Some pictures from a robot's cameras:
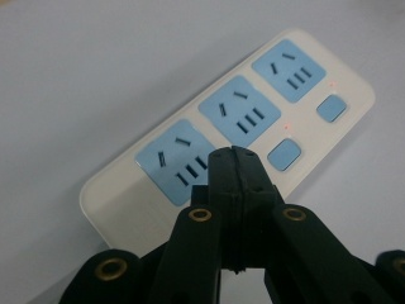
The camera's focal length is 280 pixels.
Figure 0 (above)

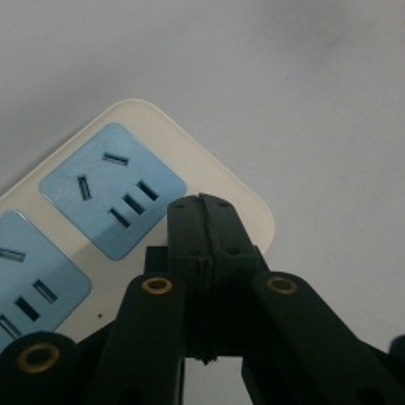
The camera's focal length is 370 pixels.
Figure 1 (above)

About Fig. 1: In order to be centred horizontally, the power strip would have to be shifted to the right.
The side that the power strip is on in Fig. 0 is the right.
